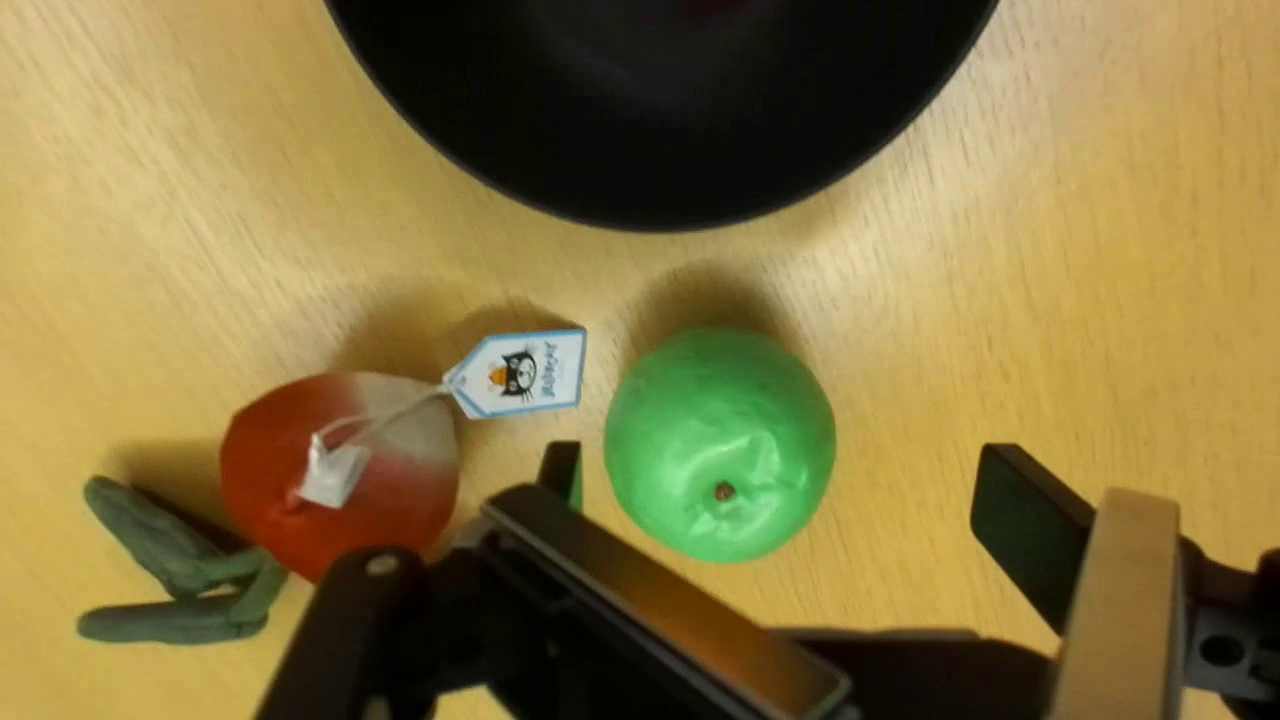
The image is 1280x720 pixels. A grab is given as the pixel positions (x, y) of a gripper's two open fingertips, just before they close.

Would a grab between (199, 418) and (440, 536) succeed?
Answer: No

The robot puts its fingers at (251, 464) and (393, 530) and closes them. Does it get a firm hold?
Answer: No

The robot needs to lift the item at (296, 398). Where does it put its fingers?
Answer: [[316, 368], [360, 585]]

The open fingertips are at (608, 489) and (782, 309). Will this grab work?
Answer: Yes

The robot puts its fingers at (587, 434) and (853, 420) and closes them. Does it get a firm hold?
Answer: Yes

